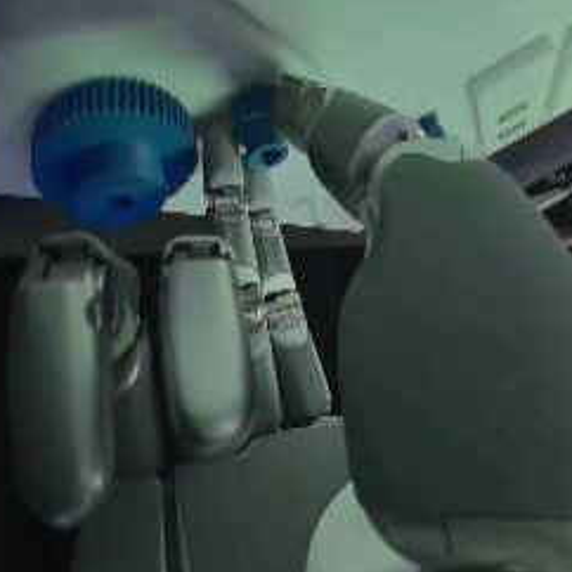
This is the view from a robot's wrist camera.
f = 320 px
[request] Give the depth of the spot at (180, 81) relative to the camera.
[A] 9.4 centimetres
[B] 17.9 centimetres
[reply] [A] 9.4 centimetres
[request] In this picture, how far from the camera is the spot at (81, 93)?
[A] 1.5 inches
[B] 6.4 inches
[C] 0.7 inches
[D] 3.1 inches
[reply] [D] 3.1 inches
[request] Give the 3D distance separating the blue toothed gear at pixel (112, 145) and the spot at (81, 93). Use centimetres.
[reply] 1.7 centimetres
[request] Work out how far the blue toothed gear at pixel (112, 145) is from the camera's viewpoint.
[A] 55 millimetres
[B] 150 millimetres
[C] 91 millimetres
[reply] [C] 91 millimetres
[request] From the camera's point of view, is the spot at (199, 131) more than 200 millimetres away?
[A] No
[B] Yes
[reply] [A] No
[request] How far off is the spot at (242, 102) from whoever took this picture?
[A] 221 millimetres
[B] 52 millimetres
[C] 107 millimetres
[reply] [C] 107 millimetres
